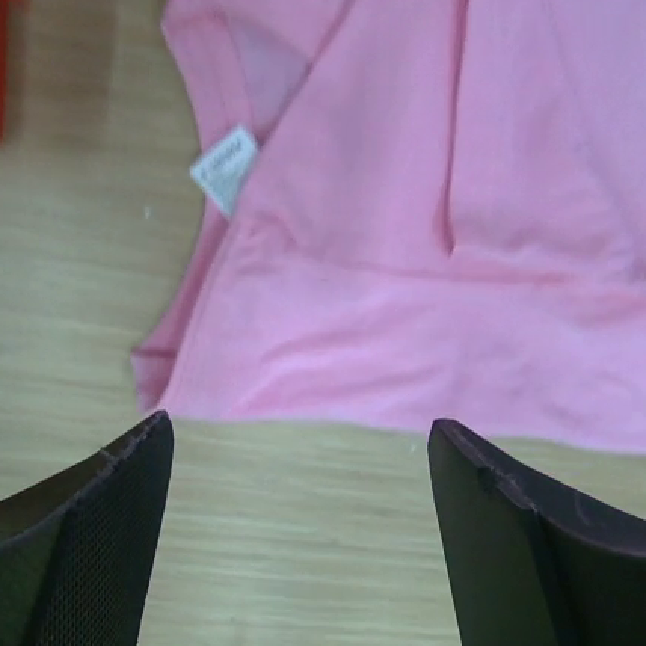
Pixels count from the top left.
The forward distance from the fingertips along the gripper's pointing direction to the light pink t-shirt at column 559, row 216 is 15cm.
To center on the small white tag, the arm must translate left.
The side offset from the fingertips to the light pink t-shirt works out to 12cm right.
The small white tag lies ahead of the gripper tips, along the gripper axis, by 15cm.
